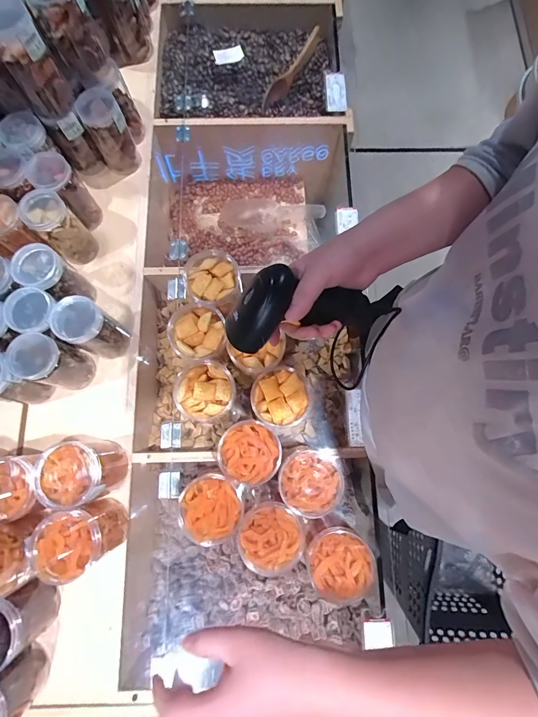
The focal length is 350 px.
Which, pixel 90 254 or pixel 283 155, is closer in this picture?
pixel 90 254

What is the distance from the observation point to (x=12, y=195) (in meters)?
0.559

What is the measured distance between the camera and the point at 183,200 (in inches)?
32.40

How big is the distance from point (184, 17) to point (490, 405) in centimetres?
103.8

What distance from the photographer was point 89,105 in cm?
57.1

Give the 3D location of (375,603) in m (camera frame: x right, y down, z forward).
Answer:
(0.162, 0.371, 0.525)

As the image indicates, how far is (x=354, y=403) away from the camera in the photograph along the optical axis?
22.71 inches

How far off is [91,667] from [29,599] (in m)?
0.143

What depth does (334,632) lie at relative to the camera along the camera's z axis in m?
0.600

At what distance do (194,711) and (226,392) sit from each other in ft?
1.041

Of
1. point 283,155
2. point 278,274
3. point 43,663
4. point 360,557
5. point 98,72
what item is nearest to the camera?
point 278,274

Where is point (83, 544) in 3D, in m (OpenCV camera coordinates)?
(-0.237, 0.238, 0.445)

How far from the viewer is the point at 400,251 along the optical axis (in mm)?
372

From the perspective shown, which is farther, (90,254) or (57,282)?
(90,254)

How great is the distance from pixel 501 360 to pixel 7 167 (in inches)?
28.23

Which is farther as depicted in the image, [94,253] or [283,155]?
[283,155]

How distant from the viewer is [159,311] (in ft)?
2.367

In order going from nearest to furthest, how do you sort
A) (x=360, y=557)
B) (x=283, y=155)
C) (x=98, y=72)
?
1. (x=360, y=557)
2. (x=98, y=72)
3. (x=283, y=155)

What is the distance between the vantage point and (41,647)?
1.671 feet

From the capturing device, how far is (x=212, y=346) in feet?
1.632

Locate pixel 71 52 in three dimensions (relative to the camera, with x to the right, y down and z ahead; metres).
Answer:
(-0.307, -0.476, 0.540)

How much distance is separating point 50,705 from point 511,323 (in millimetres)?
739

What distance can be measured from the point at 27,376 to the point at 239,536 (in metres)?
0.355
